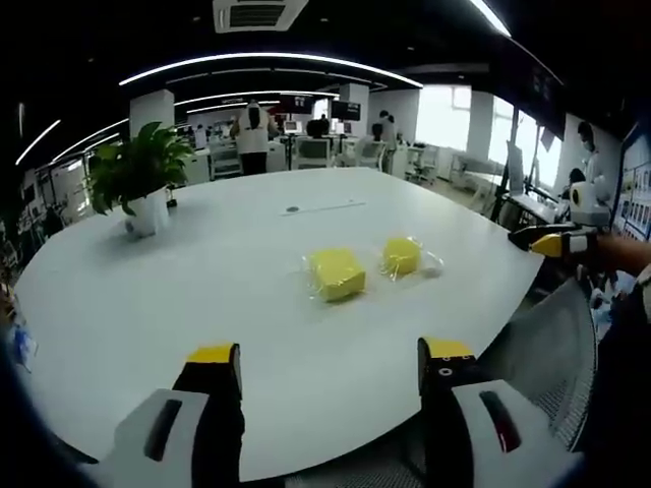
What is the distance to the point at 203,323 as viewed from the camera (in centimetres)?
27.2

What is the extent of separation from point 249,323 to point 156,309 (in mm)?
189

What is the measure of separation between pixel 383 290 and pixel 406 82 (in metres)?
6.37

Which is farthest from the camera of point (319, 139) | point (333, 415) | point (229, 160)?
point (229, 160)

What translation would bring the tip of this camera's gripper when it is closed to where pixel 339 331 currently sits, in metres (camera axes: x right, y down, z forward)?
(0.016, 0.072, 0.161)

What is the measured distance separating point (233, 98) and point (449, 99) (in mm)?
5882

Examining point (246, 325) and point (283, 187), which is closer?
point (246, 325)

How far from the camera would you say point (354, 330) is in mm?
286

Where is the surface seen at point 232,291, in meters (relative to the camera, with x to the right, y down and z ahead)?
(-0.168, 0.081, 0.341)

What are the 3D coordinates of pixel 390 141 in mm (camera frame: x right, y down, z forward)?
(1037, -1756, 3278)

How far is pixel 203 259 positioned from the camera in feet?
1.35

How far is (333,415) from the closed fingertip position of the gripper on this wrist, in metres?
0.14

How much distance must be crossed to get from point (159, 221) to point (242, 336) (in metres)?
0.49

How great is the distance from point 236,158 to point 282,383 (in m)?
3.26

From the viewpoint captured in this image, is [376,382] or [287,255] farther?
[287,255]

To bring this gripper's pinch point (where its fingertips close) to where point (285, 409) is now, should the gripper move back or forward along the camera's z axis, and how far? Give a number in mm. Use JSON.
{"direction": "forward", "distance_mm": 58}

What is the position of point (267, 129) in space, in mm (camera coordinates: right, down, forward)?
(-819, -1513, 2460)

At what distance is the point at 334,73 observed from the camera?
14.786 ft

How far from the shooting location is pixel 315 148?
2.54 metres

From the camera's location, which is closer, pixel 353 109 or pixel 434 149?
pixel 353 109

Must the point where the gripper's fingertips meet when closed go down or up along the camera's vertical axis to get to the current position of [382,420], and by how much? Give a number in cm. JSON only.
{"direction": "down", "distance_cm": 14.1}

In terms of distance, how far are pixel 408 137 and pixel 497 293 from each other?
6.08 metres

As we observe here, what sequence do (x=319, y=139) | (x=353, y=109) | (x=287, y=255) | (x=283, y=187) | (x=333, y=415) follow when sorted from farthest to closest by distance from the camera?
(x=353, y=109), (x=319, y=139), (x=283, y=187), (x=287, y=255), (x=333, y=415)

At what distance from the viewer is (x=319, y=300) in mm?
337

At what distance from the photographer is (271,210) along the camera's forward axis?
64.9 cm

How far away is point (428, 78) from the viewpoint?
3.85 m

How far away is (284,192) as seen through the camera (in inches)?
31.72
